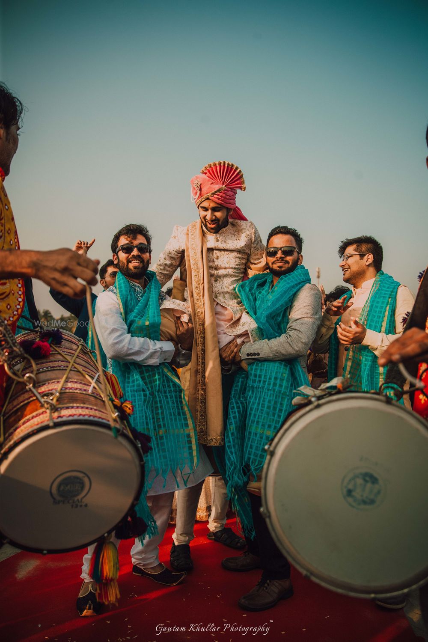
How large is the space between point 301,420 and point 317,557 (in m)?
0.54

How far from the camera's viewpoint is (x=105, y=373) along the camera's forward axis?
277 cm

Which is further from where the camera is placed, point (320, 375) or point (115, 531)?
point (320, 375)

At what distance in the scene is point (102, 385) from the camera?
218 cm

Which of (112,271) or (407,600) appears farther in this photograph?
(112,271)

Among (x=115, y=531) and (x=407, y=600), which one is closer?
(x=115, y=531)

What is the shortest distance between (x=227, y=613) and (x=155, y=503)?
2.89 ft

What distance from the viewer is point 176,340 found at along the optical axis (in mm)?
3557

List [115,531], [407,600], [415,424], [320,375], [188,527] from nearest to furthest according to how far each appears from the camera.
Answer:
[415,424] → [115,531] → [407,600] → [188,527] → [320,375]

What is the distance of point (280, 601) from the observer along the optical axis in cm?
293

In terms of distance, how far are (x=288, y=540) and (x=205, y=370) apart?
1678 millimetres

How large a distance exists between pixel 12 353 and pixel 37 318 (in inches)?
60.0

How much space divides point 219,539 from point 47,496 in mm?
2603

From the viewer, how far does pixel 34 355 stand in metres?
2.26

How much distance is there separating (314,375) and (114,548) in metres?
3.50

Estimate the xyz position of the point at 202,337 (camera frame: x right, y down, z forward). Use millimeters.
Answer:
(-85, 124, 3441)

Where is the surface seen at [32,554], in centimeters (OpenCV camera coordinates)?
(-151, 194, 382)

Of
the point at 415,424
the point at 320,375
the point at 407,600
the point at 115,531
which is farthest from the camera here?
the point at 320,375

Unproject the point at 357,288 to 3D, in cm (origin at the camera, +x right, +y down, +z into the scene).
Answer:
(128, -29, 409)

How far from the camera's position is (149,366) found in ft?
10.7

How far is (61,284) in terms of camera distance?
177cm

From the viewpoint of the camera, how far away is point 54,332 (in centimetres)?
254

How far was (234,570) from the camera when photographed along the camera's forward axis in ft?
11.1
